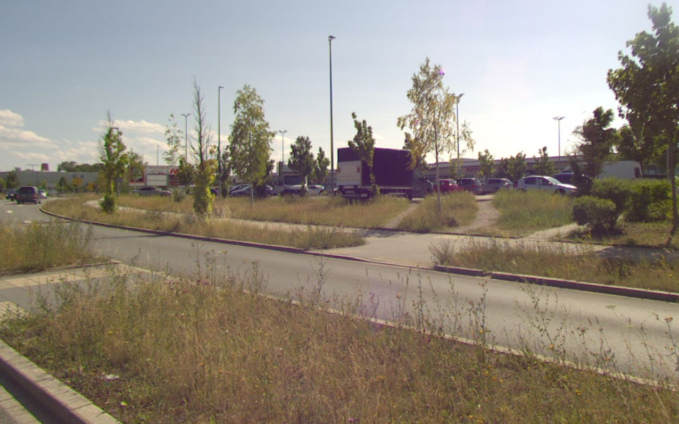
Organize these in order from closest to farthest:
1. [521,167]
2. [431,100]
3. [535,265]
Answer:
[535,265], [431,100], [521,167]

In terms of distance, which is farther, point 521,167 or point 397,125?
point 521,167

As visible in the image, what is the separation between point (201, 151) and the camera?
786 inches

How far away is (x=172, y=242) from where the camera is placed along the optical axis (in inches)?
675

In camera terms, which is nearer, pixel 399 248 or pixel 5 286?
pixel 5 286

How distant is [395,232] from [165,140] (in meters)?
27.1

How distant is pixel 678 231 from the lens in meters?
14.1

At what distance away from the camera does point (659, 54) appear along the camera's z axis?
13786 mm

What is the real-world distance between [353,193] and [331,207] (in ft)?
13.8

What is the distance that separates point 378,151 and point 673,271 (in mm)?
24153

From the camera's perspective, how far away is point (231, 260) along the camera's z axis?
12069 millimetres

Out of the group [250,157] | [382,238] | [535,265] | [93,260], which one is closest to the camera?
[535,265]

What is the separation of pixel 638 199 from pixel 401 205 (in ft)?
41.3

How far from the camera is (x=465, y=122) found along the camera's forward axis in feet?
65.3

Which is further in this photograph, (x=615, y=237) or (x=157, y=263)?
(x=615, y=237)

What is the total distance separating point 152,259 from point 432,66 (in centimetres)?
1414

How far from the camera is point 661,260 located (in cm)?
1049

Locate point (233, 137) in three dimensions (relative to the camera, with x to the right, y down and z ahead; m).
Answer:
(-5.71, -3.96, 29.14)

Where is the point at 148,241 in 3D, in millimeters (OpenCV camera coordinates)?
(-5949, 871, 17263)

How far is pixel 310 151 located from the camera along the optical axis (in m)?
37.0

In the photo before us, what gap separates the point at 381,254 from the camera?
12836 millimetres

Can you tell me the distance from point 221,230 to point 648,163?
33226 millimetres

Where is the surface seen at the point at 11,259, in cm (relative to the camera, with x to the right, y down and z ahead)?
(-554, 76, 956)
